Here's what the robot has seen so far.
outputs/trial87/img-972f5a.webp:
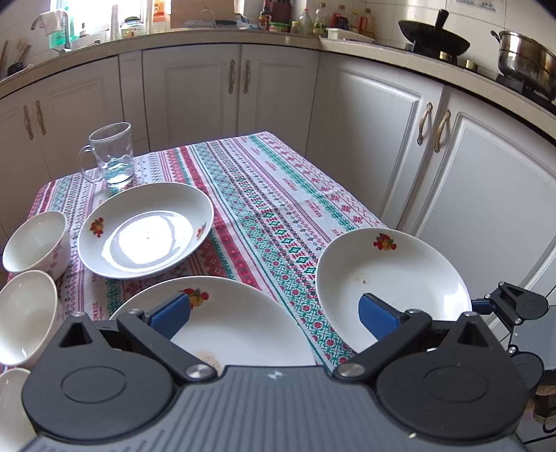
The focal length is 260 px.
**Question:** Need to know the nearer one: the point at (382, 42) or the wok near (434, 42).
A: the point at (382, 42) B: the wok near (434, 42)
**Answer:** B

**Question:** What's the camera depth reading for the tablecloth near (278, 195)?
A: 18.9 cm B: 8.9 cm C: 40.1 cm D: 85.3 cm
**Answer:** C

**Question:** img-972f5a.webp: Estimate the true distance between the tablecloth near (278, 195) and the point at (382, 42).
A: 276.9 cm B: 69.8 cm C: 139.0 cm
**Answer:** C

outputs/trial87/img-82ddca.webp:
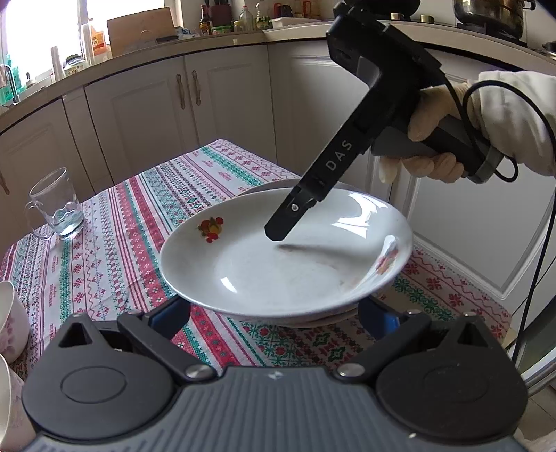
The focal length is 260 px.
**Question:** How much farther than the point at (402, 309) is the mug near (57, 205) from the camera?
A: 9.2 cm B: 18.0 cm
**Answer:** A

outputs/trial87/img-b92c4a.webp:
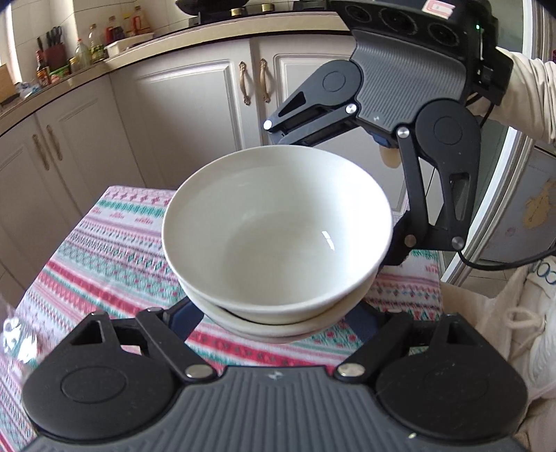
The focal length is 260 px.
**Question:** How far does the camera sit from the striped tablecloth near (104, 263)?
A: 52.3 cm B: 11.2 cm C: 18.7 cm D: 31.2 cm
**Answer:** D

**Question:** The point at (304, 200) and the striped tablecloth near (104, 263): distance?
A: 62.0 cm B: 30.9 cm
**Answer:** B

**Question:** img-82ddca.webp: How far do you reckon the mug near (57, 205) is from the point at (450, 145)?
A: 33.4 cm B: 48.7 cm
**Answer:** B

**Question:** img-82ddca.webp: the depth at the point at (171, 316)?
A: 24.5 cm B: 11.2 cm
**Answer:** B

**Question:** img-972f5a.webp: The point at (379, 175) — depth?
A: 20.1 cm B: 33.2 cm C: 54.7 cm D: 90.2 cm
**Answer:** D

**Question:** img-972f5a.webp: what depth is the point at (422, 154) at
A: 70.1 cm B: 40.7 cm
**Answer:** A

